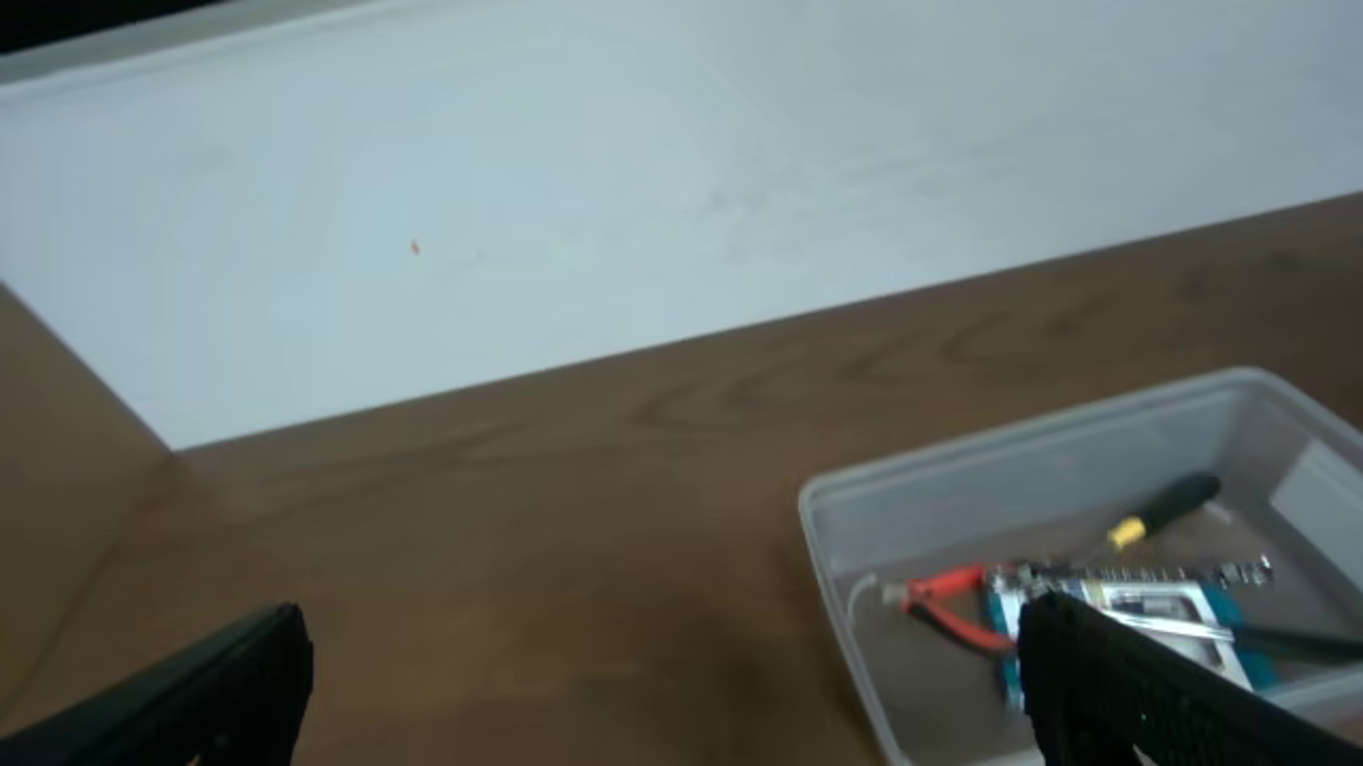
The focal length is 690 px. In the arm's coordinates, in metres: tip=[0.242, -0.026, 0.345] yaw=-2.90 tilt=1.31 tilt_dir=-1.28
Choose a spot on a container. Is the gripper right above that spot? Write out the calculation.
Container: at (1010, 492)
Spot straight below the gripper: below the image
Gap right in the image ≈ 0.171 m
Gap up in the image ≈ 0.260 m
Image right, in the arm's axes = (cos(yaw), sin(yaw)) = (cos(-2.90), sin(-2.90)) = (-0.971, -0.239)
Image up, in the arm's axes = (-sin(yaw), cos(yaw)) = (0.239, -0.971)
Move = gap right · image right + gap up · image up = 0.171 · (-0.971, -0.239) + 0.260 · (0.239, -0.971) = (-0.104, -0.293) m
Goal = tip + move = (0.242, -0.026) + (-0.104, -0.293) = (0.138, -0.319) m
Length of the move = √((-0.104)² + (-0.293)²) = 0.311 m
Lined up (within 0.02 m)? 0.311 ≥ 0.02, so no
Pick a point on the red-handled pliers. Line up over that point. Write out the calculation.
Red-handled pliers: at (959, 581)
Spot straight below the gripper: below the image
Gap right in the image ≈ 0.126 m
Gap up in the image ≈ 0.211 m
Image right, in the arm's axes = (cos(yaw), sin(yaw)) = (cos(-2.90), sin(-2.90)) = (-0.971, -0.239)
Image up, in the arm's axes = (-sin(yaw), cos(yaw)) = (0.239, -0.971)
Move = gap right · image right + gap up · image up = 0.126 · (-0.971, -0.239) + 0.211 · (0.239, -0.971) = (-0.072, -0.235) m
Goal = tip + move = (0.242, -0.026) + (-0.072, -0.235) = (0.170, -0.261) m
Length of the move = √((-0.072)² + (-0.235)²) = 0.246 m
Lined up to begin with (within 0.02 m)? 0.246 ≥ 0.02, so no
